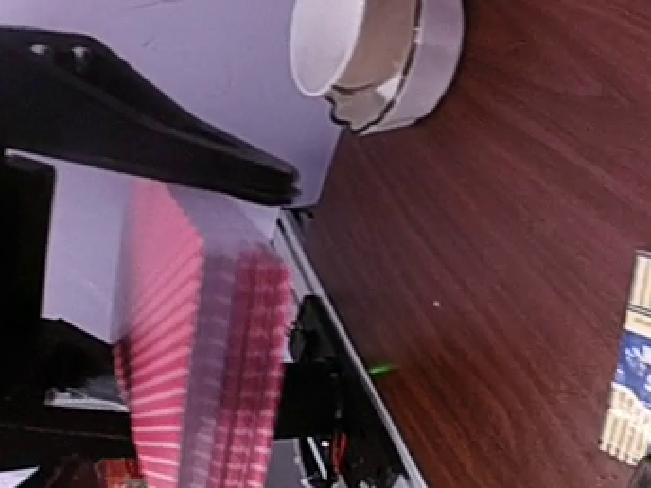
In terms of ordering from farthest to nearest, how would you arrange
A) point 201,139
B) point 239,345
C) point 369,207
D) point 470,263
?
point 369,207 → point 470,263 → point 201,139 → point 239,345

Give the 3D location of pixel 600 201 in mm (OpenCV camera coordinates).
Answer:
(132, -18, 290)

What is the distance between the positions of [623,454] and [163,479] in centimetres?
20.7

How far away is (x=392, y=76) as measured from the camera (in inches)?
15.18

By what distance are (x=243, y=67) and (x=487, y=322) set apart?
0.327 m

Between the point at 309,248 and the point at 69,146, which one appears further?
the point at 309,248

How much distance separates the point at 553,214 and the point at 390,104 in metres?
0.128

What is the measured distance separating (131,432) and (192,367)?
0.058 metres

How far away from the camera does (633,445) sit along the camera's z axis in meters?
0.241

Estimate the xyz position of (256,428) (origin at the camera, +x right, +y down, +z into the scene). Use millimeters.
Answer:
(-12, 32, 108)

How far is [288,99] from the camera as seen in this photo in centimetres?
59.0

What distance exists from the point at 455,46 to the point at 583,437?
24.6 cm

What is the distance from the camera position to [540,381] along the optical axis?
1.061 ft

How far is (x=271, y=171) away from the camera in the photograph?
13.8cm

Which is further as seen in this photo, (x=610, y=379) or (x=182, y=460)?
(x=610, y=379)

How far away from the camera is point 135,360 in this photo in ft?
0.476

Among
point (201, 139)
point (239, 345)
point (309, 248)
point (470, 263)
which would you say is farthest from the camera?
point (309, 248)

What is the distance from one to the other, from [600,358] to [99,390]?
223 millimetres

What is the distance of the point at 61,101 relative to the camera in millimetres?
120

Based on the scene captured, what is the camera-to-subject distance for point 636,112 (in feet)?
0.882

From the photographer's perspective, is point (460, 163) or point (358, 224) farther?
point (358, 224)

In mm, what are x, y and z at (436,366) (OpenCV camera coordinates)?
(71, 80, 410)

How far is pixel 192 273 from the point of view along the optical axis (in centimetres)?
10.2
